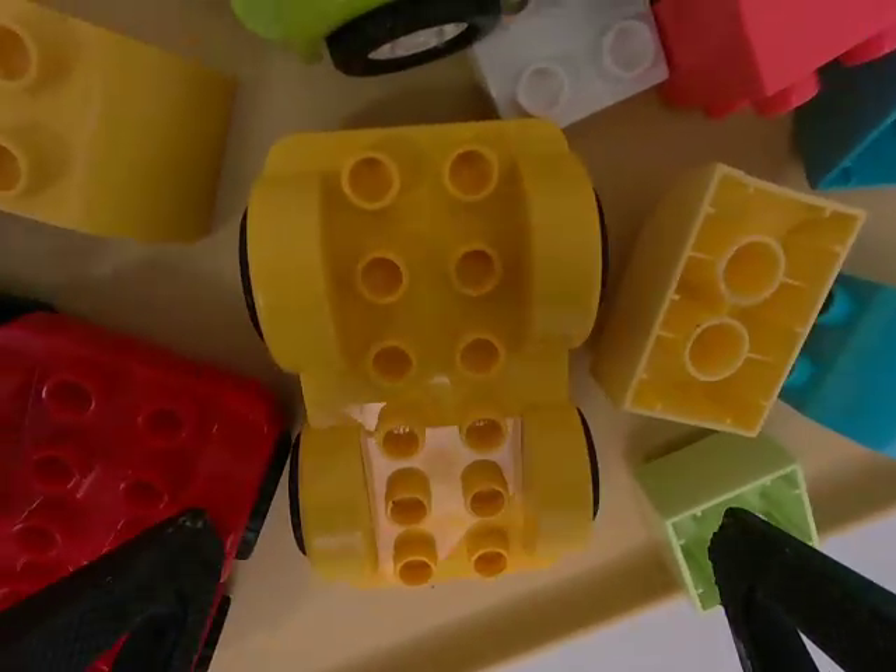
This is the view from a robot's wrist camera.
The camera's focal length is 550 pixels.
Prompt: To line the upturned yellow brick @ (728, 297) up vertically with the grey brick @ (574, 56) in the picture, must the upturned yellow brick @ (728, 297) slide to the left?
Response: yes

Prompt: If the grey brick @ (574, 56) were knocked directly away from the blue brick @ (856, 364), would it slide toward the left or right edge of the picture?
Response: left

Prompt: Going from the bottom of the image toward the top, which do you get to later: the red brick @ (769, 51) or the blue brick @ (856, 364)?
Response: the red brick

Prompt: If this image loads line by line from the top down, which of the blue brick @ (856, 364) or the red brick @ (769, 51) appears on screen first?
Response: the red brick

Prompt: Which side edge of the image, right or left, would the blue brick @ (856, 364) reach first if pushed sideways along the shortest route out?
Response: right

